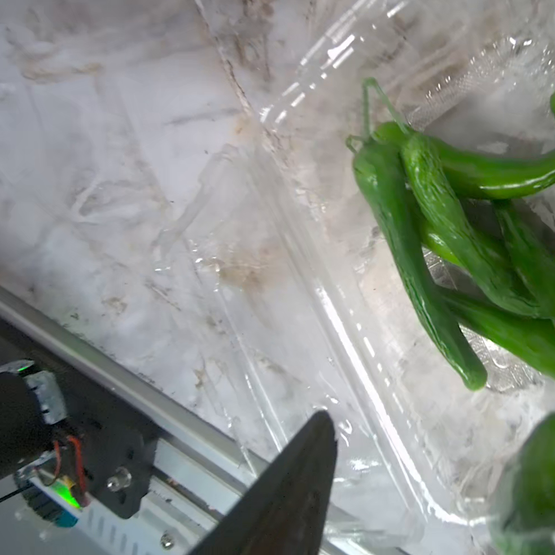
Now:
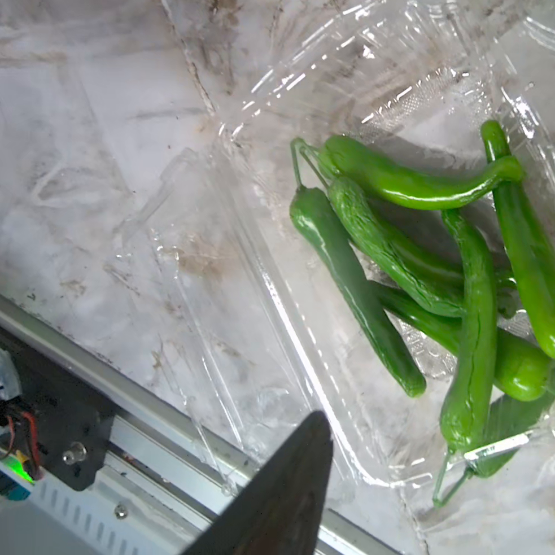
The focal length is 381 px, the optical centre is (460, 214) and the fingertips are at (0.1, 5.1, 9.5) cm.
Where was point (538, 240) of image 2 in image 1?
out of view
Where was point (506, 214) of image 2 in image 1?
out of view
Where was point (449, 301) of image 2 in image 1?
[525, 298]
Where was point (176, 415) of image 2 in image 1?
[221, 438]
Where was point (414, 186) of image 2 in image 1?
[478, 173]
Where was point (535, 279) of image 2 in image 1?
out of view
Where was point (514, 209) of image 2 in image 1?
out of view
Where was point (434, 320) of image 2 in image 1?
[504, 325]
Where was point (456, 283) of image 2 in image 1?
[533, 279]
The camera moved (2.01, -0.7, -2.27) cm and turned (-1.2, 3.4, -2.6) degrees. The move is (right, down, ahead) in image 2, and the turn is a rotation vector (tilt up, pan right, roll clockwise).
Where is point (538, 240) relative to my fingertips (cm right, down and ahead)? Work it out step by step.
Match in image 1: out of view, so can't triangulate
Estimated depth ≈ 16.6 cm
Right of the camera = (x - centre x) * depth / focal length = (538 - 460) * 16.6 / 381 = 3.4 cm
Down from the camera = (y - centre y) * depth / focal length = (240 - 214) * 16.6 / 381 = 1.1 cm
Offset = (right, down, depth) - fingertips = (3.4, 1.1, 16.6) - (0.1, 5.1, 9.5) = (3.3, -4.0, 7.1) cm
If I closed now, would that point be between the fingertips? no
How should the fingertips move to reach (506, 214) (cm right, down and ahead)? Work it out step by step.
Match in image 1: out of view, so can't triangulate
Estimated depth ≈ 17.0 cm
Right of the camera = (x - centre x) * depth / focal length = (506 - 460) * 17.0 / 381 = 2.1 cm
Down from the camera = (y - centre y) * depth / focal length = (214 - 214) * 17.0 / 381 = 0.0 cm
Offset = (right, down, depth) - fingertips = (2.1, 0.0, 17.0) - (0.1, 5.1, 9.5) = (2.0, -5.1, 7.5) cm
If I closed now, would that point be between the fingertips? no
